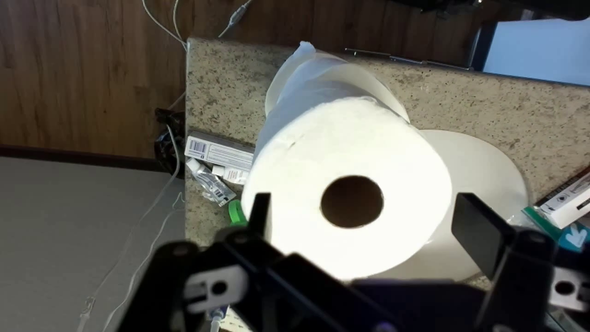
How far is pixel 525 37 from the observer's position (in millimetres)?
1054

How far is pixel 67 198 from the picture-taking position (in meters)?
1.072

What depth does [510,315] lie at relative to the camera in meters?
0.073

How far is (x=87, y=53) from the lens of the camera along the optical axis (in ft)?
4.249

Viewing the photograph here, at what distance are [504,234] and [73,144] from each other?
5.396 ft

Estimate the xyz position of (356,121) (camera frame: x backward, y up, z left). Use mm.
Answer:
(-203, 27, -35)

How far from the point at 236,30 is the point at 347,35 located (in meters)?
0.428

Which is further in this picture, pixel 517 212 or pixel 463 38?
pixel 463 38

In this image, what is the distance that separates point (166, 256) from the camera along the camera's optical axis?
105mm

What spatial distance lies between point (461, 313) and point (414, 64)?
20.10 inches

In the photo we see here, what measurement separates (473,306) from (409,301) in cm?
1.6

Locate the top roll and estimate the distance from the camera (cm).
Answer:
[323, 147], 21.0 cm

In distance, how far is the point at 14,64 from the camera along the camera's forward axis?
1.299m

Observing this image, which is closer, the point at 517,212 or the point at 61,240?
the point at 517,212

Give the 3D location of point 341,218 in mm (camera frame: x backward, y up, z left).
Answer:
(-235, -36, -30)

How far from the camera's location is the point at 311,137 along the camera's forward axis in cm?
20.8

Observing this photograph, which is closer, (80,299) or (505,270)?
(505,270)

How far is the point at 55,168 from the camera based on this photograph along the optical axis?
127.1 cm
